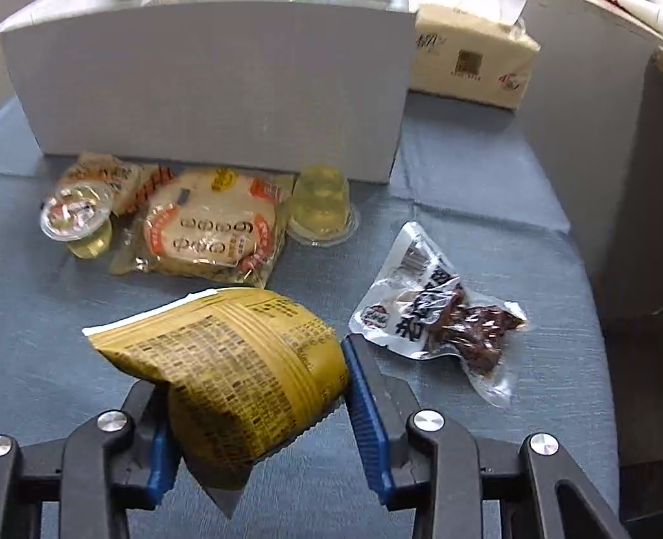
Query: Can you tell me which is farther away, the surface at (597,303) or the tissue pack located at (472,57)?
A. the tissue pack located at (472,57)
B. the surface at (597,303)
Result: B
Query: Could you estimate how far the surface at (185,538) is from the camera?
A. 8.8cm
B. 13.1cm
Result: B
Query: Which object, the yellow snack packet located at (236,366) or the surface at (429,184), has more distance to the camera?
A. the surface at (429,184)
B. the yellow snack packet located at (236,366)
Result: A
Query: Depth to the surface at (324,370), please.
A. 7.0cm
B. 9.8cm
Result: B
Query: I want to know how far the tissue pack located at (472,57) is from the surface at (423,107).
A. 7.1cm
B. 2.7cm
C. 4.4cm
Result: A
Query: Which of the two, the surface at (423,107) or the surface at (216,410), is further from the camera?
A. the surface at (216,410)
B. the surface at (423,107)
Result: B
